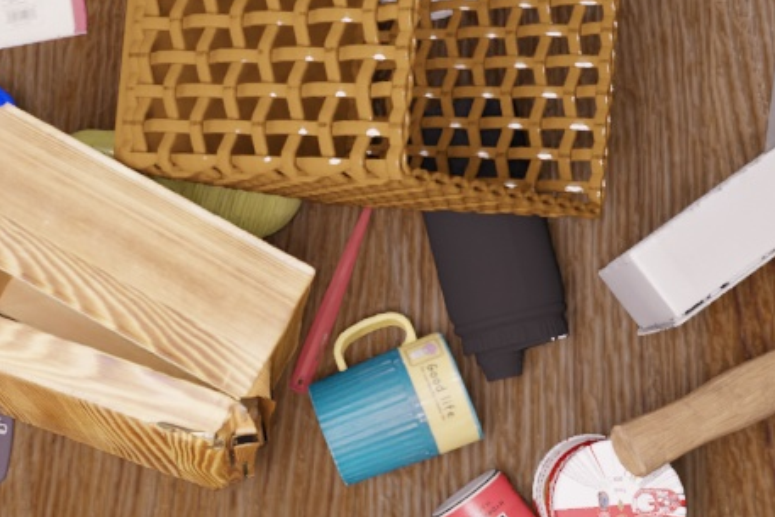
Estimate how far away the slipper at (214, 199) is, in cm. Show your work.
Edges: (73, 134), (294, 217)
True span parallel to the image plane ≈ 17.9 cm
Apparent span = sqrt((294 - 73)^2 + (217 - 134)^2) = 236 px
Focal length ≈ 1560 px
Depth = focal length * true span / apparent span = 1560 * 17.9 / 236 = 118.3 cm
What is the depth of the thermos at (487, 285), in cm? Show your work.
Edges: (469, 212), (512, 377)
True span parallel to the image plane ≈ 12.5 cm
Apparent span = sqrt((512 - 469)^2 + (377 - 212)^2) = 171 px
Depth = focal length * true span / apparent span = 1560 * 12.5 / 171 = 114.0 cm
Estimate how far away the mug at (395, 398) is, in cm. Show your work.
Edges: (360, 320), (415, 463)
True span parallel to the image plane ≈ 11.2 cm
Apparent span = sqrt((415 - 360)^2 + (463 - 320)^2) = 153 px
Depth = focal length * true span / apparent span = 1560 * 11.2 / 153 = 114.2 cm
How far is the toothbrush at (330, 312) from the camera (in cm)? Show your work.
Edges: (370, 207), (296, 392)
True span parallel to the image plane ≈ 15.1 cm
Apparent span = sqrt((370 - 296)^2 + (392 - 207)^2) = 199 px
Depth = focal length * true span / apparent span = 1560 * 15.1 / 199 = 118.4 cm
